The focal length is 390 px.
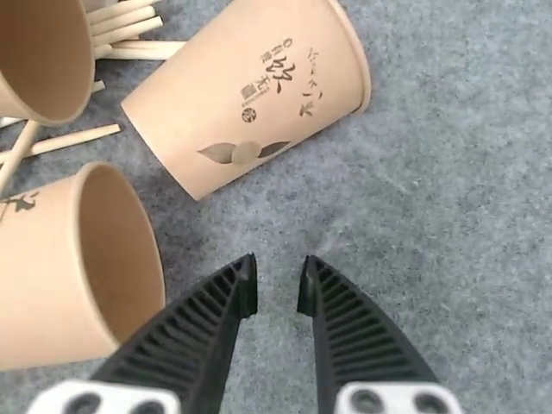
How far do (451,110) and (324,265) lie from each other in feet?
0.444

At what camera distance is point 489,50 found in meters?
0.226

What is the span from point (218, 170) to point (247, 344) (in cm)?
7.9

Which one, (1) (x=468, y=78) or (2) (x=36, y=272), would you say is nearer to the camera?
(2) (x=36, y=272)

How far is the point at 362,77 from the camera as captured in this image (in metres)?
0.153

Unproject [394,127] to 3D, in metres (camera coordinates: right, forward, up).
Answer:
(0.059, 0.209, 0.043)

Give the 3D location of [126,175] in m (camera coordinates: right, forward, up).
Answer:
(-0.079, 0.195, 0.016)

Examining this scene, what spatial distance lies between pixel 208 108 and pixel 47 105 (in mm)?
78

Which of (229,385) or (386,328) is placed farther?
(229,385)

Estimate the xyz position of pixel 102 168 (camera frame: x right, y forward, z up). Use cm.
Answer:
(-6.9, 14.7, 1.5)

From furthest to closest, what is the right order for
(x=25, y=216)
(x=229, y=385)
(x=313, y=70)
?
1. (x=229, y=385)
2. (x=313, y=70)
3. (x=25, y=216)

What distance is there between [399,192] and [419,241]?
0.026m

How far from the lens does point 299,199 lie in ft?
0.643

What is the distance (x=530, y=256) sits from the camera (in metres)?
0.193

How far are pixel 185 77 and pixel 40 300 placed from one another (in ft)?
0.299

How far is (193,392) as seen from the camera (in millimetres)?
78

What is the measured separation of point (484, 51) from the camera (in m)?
0.226

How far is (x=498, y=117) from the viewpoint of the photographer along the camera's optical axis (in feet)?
0.701

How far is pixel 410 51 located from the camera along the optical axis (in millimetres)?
223

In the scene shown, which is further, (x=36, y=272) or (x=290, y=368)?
(x=290, y=368)

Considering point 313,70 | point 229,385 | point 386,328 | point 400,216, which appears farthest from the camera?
point 400,216

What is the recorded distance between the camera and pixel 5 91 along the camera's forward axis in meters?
0.137

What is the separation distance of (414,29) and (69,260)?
215 mm
